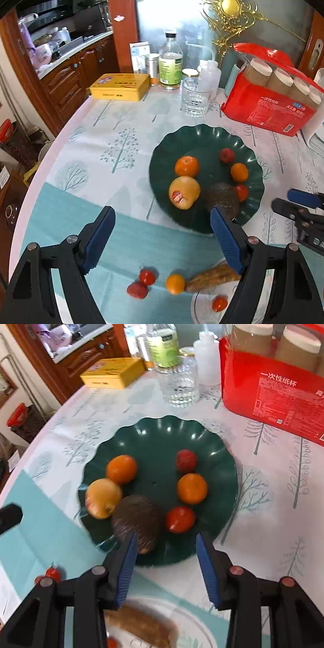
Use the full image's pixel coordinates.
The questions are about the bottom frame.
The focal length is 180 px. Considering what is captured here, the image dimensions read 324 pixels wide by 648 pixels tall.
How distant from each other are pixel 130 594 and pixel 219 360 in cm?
45.4

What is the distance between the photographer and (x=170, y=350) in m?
0.343

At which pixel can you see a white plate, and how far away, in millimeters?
(196,640), 167 millimeters

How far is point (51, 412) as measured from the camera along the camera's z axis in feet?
4.090

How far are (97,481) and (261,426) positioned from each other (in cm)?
29.8

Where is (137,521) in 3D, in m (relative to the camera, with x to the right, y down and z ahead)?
(-0.027, 0.040, 0.195)

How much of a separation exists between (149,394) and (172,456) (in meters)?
0.199

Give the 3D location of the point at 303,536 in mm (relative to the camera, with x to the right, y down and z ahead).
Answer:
(202, 72, 191)

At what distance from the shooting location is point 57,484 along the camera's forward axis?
32.4 cm

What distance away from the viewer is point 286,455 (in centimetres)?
24.9

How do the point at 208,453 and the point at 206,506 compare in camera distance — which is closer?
the point at 206,506

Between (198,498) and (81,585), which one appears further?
(198,498)

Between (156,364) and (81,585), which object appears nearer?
(81,585)

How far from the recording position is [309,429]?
0.226 m

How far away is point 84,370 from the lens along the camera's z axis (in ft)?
3.591

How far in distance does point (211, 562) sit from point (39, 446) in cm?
50.6

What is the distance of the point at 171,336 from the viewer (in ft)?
1.031

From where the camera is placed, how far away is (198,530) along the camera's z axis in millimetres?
218
